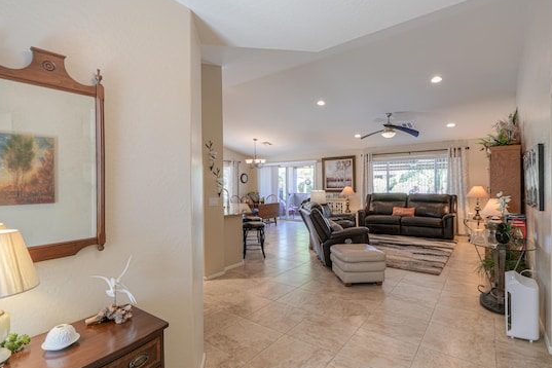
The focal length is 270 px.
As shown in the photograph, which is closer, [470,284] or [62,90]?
[62,90]

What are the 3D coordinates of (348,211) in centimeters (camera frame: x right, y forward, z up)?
(235, 861, -87)

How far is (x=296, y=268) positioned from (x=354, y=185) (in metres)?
4.85

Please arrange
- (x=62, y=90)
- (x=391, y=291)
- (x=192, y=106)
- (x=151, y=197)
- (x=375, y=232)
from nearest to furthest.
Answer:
(x=62, y=90) → (x=151, y=197) → (x=192, y=106) → (x=391, y=291) → (x=375, y=232)

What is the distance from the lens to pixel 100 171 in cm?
133

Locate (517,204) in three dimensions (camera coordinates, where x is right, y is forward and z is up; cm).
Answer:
(334, 368, -28)

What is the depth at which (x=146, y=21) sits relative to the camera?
1535 millimetres

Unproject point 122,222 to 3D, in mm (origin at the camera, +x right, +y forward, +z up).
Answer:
(-818, 1437, -206)

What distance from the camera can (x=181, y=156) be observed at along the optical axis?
1.69m

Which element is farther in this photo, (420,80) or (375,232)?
(375,232)

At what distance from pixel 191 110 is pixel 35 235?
1061mm

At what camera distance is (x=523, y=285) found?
2350 millimetres

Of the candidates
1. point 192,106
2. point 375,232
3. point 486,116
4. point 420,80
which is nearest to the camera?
point 192,106

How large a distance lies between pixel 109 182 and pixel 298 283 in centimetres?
302

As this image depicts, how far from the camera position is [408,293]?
337cm

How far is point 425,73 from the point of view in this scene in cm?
422

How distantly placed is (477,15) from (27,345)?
4613 mm

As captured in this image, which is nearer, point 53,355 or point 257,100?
point 53,355

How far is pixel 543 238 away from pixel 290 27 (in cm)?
295

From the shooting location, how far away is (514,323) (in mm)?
2359

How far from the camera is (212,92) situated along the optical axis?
3974 millimetres

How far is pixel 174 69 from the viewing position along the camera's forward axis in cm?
166

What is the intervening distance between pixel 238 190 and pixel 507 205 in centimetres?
810
